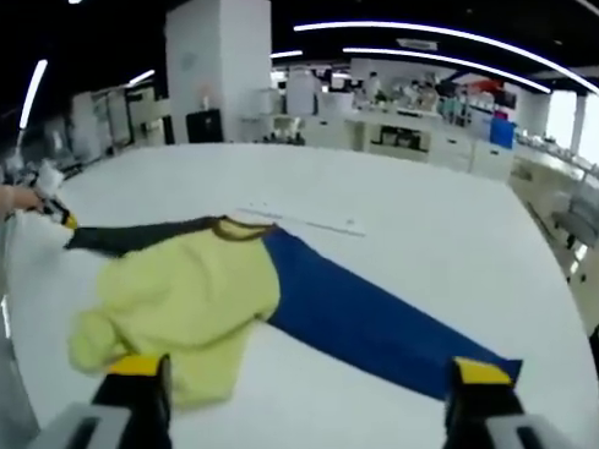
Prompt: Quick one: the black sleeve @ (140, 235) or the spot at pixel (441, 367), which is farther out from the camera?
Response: the black sleeve @ (140, 235)

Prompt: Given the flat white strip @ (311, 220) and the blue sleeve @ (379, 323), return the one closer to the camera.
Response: the blue sleeve

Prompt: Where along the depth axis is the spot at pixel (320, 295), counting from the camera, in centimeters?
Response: 33.1 cm

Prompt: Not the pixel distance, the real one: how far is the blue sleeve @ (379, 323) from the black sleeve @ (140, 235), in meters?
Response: 0.500 m

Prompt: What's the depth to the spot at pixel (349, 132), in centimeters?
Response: 242.3 cm

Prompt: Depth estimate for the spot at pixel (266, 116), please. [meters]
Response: 2.554 m

